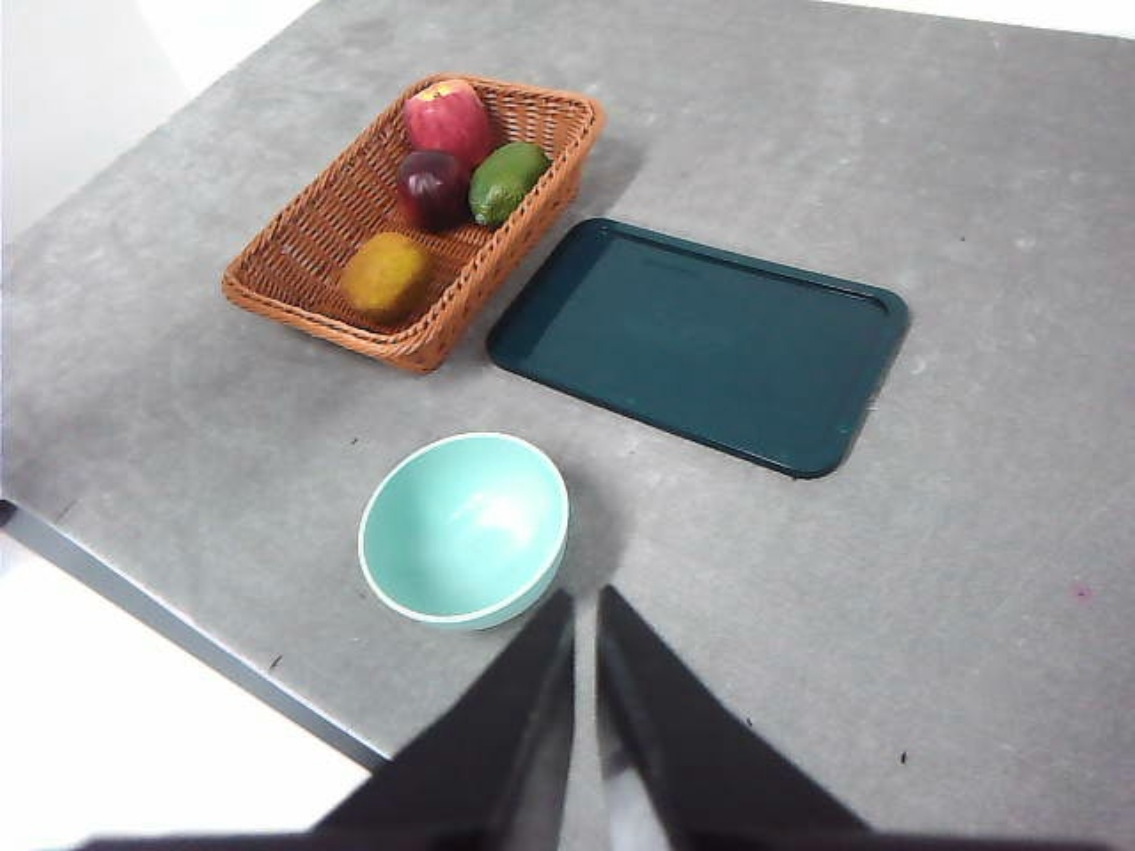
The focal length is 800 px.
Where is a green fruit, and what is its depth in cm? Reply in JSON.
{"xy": [506, 179], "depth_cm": 61.2}
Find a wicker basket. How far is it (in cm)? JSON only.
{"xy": [302, 284], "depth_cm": 63.8}
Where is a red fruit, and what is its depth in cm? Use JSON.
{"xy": [453, 117], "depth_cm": 64.5}
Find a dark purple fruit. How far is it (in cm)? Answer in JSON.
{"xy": [431, 185], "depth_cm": 62.0}
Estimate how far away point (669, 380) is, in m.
0.543
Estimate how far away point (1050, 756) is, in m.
0.379
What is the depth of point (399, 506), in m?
0.478
